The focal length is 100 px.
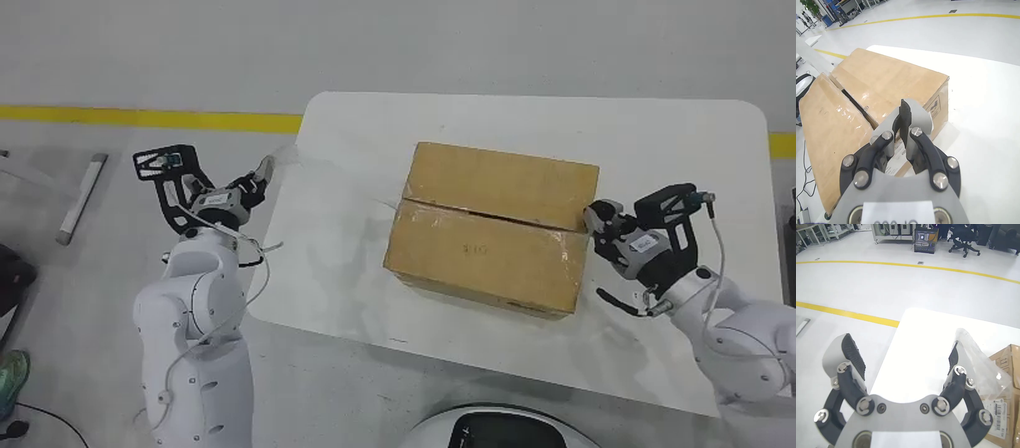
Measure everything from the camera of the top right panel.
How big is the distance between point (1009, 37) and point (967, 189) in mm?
1691

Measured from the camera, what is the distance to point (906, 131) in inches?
4.16

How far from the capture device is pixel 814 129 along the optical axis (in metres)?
0.190

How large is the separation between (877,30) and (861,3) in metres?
3.246

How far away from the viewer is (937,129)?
24.3 centimetres

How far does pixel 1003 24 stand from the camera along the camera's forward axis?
118.9 centimetres

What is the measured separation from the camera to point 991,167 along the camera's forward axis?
20.9cm

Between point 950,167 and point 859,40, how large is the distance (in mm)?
3178

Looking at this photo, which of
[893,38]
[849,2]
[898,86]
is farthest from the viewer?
[849,2]

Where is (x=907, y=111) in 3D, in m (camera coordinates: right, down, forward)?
(-0.001, 0.000, 0.106)

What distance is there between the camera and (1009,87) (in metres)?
0.263

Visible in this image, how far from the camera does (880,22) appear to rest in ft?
8.312

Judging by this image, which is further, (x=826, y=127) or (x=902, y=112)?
(x=826, y=127)

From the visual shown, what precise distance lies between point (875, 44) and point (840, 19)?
152.06 inches

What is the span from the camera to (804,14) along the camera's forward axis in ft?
12.842

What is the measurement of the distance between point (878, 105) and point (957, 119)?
20.8cm

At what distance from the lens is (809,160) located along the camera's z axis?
45.55 inches

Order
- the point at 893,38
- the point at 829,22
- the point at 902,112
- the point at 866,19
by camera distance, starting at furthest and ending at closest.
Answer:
the point at 829,22, the point at 866,19, the point at 893,38, the point at 902,112

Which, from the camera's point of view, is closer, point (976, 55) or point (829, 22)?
point (976, 55)

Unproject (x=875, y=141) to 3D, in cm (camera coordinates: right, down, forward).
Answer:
(-2.6, 2.3, 8.1)

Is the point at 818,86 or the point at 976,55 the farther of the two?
the point at 976,55

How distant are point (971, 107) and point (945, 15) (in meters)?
2.248

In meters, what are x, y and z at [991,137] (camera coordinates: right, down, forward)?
(0.186, 0.056, 0.232)
